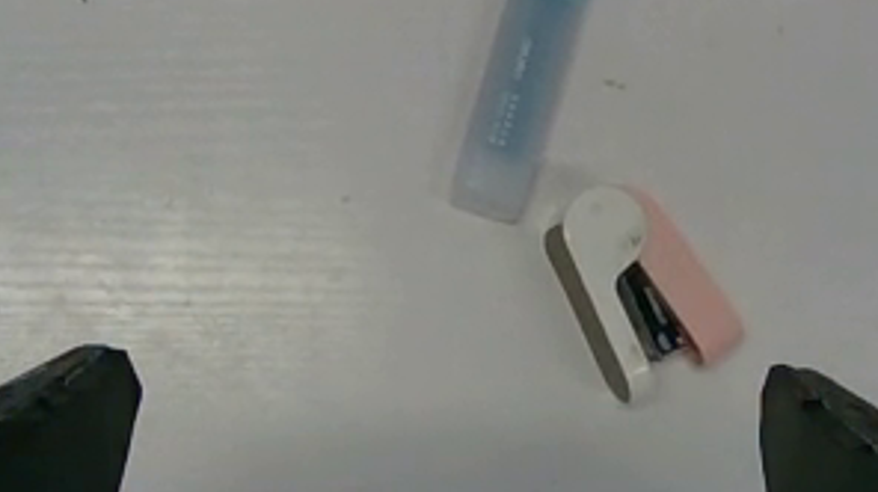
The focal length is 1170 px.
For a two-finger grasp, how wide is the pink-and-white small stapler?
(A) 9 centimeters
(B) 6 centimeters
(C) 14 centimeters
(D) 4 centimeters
(D)
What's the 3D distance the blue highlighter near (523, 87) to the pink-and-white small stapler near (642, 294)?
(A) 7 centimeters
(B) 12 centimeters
(A)
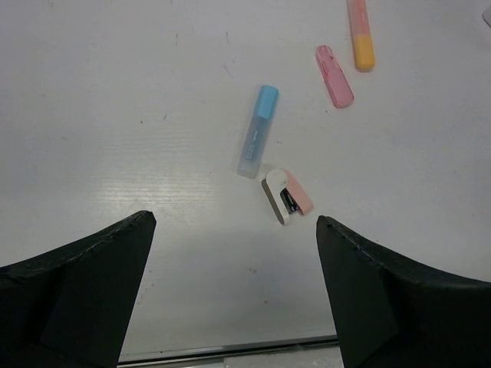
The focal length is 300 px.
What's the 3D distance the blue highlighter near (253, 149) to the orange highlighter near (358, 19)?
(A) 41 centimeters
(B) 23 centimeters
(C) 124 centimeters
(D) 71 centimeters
(B)
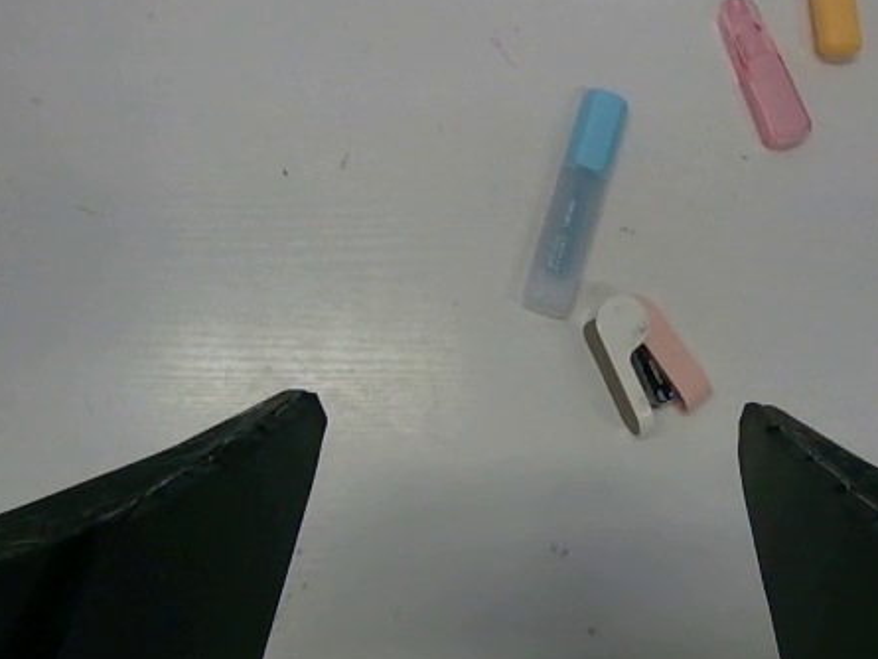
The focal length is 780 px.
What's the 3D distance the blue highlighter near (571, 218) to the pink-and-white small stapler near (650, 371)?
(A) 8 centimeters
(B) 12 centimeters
(A)
